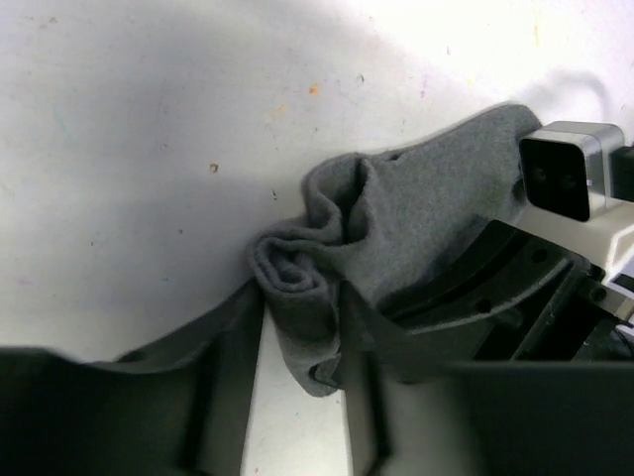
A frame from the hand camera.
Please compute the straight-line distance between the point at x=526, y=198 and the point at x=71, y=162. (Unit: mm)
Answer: ~236 mm
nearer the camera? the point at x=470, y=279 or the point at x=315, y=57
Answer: The point at x=315, y=57
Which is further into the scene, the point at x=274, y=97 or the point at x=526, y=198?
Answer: The point at x=526, y=198
